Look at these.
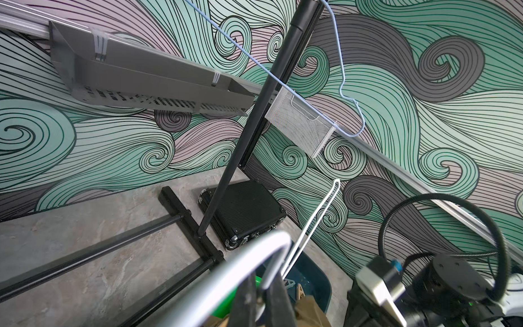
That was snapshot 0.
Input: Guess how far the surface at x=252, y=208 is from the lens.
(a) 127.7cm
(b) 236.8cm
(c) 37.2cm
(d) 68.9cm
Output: d
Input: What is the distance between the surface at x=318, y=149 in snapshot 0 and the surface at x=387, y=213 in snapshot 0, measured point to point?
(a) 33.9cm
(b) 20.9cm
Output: a
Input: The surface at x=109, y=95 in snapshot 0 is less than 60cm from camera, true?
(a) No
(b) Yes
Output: b
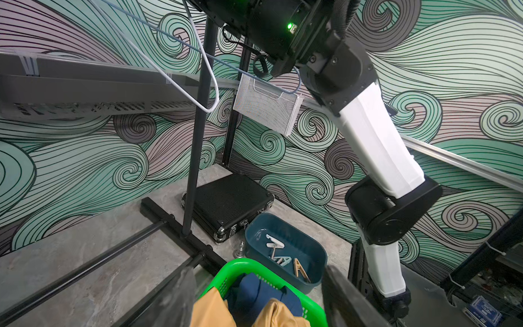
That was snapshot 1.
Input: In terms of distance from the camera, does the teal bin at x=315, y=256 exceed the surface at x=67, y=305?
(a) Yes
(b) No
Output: a
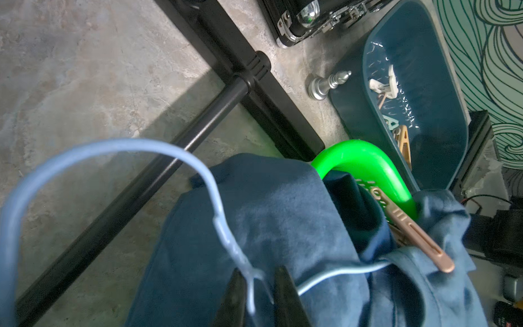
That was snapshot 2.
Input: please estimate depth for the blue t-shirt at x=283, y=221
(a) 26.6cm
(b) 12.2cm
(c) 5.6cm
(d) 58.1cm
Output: b
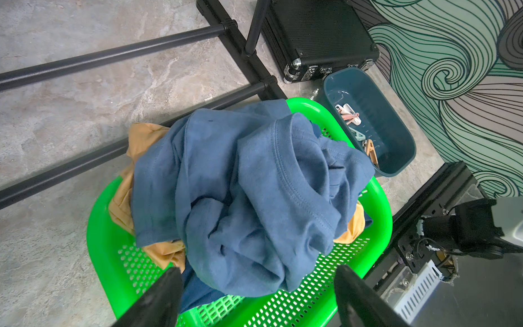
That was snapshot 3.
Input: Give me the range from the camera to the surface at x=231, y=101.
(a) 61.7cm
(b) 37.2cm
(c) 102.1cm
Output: b
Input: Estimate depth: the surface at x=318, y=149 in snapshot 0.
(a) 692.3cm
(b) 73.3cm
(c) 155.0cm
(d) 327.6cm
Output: b
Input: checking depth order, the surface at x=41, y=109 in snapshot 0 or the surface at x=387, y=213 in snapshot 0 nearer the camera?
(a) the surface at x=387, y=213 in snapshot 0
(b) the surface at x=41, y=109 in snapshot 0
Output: b
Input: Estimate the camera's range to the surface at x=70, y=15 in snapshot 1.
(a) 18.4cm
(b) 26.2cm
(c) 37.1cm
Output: c
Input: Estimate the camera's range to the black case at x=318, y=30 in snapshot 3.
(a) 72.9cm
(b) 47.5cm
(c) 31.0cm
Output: b
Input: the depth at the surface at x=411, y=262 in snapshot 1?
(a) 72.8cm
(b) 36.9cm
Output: a
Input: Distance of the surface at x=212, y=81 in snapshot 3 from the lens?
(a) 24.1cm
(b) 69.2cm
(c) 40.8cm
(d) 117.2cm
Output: c
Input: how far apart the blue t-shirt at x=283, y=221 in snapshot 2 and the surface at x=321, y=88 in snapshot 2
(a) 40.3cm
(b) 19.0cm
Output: b
